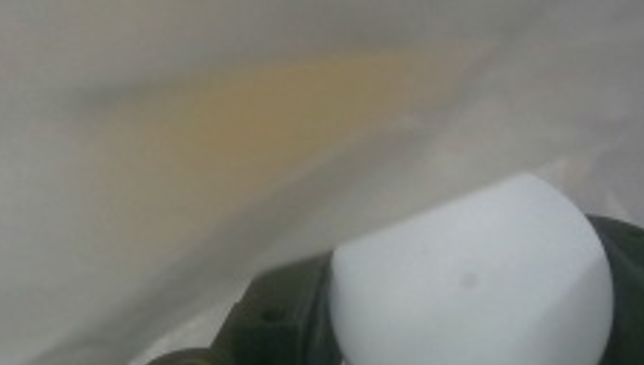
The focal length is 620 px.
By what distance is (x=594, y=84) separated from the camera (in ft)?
0.581

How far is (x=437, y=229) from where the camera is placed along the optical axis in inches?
3.29

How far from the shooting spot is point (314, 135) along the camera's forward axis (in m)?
0.170

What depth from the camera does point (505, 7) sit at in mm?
195

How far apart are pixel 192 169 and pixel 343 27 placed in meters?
0.065

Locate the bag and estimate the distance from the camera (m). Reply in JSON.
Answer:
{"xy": [226, 69], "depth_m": 0.189}

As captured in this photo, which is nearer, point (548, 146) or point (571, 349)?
point (571, 349)

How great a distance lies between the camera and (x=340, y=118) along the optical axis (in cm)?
17.3

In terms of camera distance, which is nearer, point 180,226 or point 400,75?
point 180,226

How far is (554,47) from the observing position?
0.184m

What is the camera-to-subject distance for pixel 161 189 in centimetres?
16.5

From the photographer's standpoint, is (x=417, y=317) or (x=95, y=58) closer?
(x=417, y=317)

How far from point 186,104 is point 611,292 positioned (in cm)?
13.2

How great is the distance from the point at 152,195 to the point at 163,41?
5.2 cm

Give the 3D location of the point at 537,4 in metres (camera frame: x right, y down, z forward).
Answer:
(0.069, -0.057, 0.195)

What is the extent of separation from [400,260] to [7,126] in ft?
0.450

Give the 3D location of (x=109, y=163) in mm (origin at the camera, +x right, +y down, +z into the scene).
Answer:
(-56, -5, 173)

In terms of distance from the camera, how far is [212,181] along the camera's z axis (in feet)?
0.540
